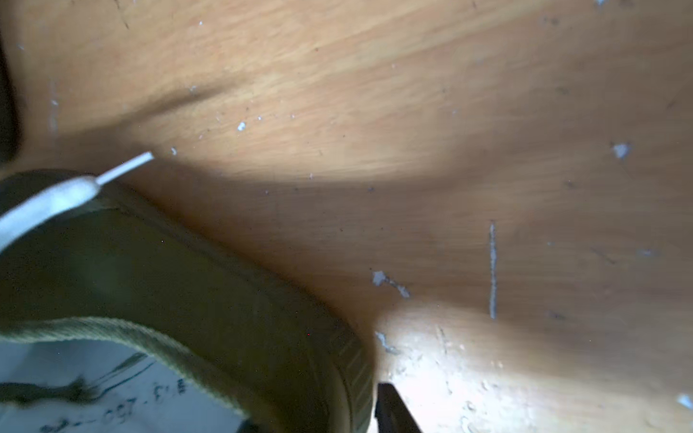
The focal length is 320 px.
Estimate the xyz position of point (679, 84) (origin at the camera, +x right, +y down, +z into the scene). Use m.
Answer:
(0.092, -0.034, 0.098)

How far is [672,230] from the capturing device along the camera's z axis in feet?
0.332

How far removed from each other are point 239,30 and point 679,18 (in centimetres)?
15.1

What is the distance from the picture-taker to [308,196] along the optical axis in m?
0.139

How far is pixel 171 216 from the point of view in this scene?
6.55 inches

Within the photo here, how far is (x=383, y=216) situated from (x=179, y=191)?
0.110 m

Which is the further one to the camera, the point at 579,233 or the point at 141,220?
the point at 141,220

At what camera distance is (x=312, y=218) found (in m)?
0.139

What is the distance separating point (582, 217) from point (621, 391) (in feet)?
0.170

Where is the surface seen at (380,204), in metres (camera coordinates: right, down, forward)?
(0.013, -0.004, 0.129)

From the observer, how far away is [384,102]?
0.125 m

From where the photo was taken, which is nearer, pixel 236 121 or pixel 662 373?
pixel 662 373

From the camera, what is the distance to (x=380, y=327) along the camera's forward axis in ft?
0.433

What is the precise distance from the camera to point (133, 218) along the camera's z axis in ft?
0.490

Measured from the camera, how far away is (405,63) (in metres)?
0.122

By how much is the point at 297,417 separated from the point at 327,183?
0.081 m

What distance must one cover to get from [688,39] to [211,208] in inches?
6.99

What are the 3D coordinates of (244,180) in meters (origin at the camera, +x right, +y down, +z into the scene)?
(-0.049, -0.016, 0.149)

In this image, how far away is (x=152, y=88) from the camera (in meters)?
0.165

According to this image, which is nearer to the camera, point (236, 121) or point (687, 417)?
point (687, 417)
